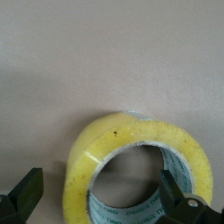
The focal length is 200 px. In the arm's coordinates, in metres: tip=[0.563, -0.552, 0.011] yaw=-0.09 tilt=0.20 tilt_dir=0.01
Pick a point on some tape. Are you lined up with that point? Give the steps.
Tape: pixel (102, 149)
Spot straight below the gripper: (100, 177)
Offset right in the image ~ -0.004 m
Offset up in the image ~ 0.039 m
Image right, in the arm's axes = (cos(yaw), sin(yaw)) = (cos(-0.09), sin(-0.09)) = (0.996, -0.090)
Image up, in the arm's axes = (-sin(yaw), cos(yaw)) = (0.090, 0.996)
Move = offset right * image right + offset up * image up = -0.004 * (0.996, -0.090) + 0.039 * (0.090, 0.996) = (0.000, 0.039) m
New position = tip + move = (0.563, -0.552) + (0.000, 0.039) = (0.563, -0.513) m
Distance to move = sqrt(0.000**2 + 0.039**2) = 0.039 m
Lined up (within 0.02 m)? 0.039 >= 0.02, so no
